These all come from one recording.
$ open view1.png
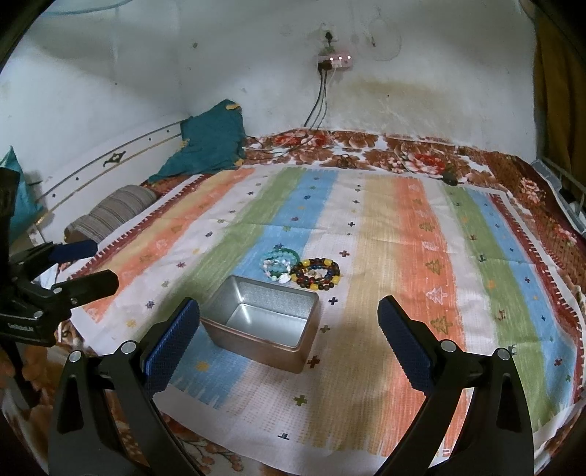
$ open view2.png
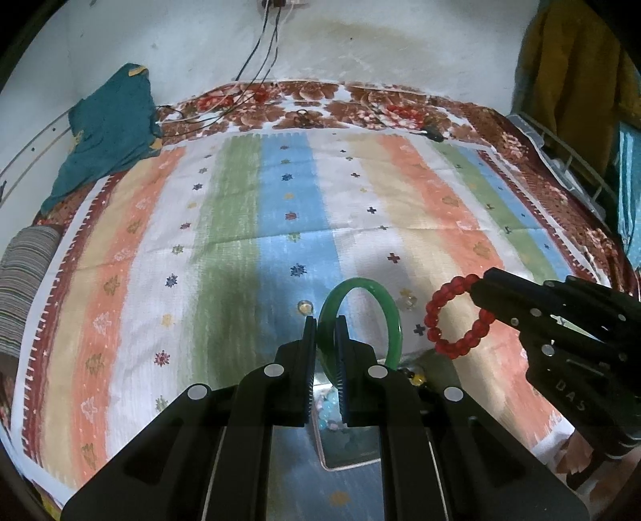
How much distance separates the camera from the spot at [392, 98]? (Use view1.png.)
82.6 centimetres
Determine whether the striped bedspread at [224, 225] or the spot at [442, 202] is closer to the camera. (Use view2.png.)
The striped bedspread at [224, 225]
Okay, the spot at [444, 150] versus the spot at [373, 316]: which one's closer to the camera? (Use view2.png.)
The spot at [373, 316]
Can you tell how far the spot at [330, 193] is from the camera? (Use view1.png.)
65.9 centimetres
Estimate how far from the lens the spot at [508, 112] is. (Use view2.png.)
85.5 centimetres
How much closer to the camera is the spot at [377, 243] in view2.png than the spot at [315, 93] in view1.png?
57.1 centimetres
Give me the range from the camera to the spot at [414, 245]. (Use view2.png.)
38.2 centimetres
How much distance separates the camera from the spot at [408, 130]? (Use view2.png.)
69.4 centimetres
